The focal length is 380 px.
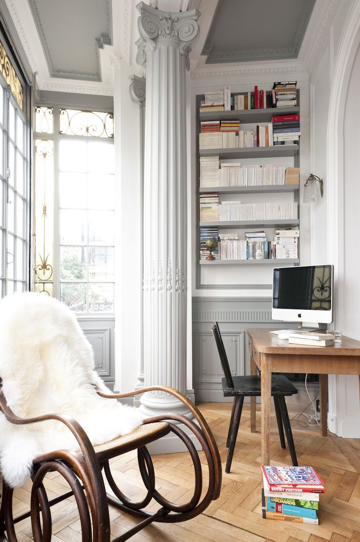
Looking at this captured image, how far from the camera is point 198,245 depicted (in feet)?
11.7

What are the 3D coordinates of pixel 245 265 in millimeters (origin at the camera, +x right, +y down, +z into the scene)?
(611, -51, 3535)

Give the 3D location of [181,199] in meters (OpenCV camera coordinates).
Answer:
(0.01, -0.49, 2.59)

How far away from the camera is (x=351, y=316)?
2691 millimetres

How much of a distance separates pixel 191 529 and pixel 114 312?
7.61 feet

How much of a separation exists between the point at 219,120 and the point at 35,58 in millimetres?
1751

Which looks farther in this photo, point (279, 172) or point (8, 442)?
point (279, 172)

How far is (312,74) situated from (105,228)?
2407 millimetres

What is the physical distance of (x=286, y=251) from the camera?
3.40m

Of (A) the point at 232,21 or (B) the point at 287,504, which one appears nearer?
(B) the point at 287,504

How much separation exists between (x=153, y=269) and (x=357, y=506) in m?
1.71

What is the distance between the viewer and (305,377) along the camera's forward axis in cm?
329

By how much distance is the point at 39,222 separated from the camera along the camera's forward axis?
370cm

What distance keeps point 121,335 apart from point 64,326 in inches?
54.7

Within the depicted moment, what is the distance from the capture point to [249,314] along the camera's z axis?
3.48 metres

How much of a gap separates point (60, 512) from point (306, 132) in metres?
3.42

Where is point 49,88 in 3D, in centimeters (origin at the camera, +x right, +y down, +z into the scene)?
(-131, -182, 376)

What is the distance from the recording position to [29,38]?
10.3ft

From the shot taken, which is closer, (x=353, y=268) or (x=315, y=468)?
(x=315, y=468)

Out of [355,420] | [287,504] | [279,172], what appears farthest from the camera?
[279,172]

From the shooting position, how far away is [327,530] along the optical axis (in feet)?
5.47

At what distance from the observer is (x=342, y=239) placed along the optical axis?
2.73 metres

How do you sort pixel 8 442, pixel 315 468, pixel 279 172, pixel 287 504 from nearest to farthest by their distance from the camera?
pixel 8 442 → pixel 287 504 → pixel 315 468 → pixel 279 172
